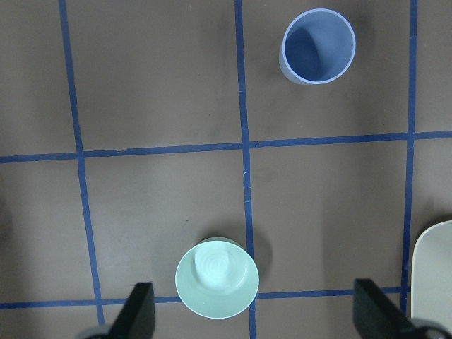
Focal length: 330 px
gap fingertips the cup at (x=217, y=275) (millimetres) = 366
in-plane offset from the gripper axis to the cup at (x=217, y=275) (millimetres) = left by 31, down by 141
